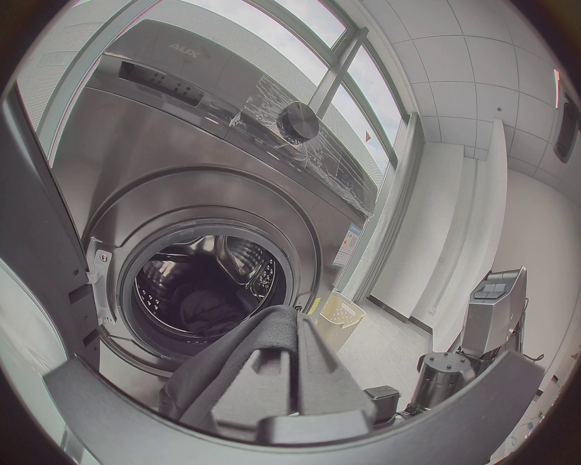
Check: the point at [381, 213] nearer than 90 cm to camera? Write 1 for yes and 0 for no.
0
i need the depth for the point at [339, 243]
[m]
approx. 0.349 m
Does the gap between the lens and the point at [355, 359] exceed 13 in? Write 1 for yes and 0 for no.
1
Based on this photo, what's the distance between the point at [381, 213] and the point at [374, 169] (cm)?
approx. 54.7 cm
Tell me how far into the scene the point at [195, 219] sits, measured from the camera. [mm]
approx. 182 mm
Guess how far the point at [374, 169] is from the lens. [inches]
approx. 66.4 in
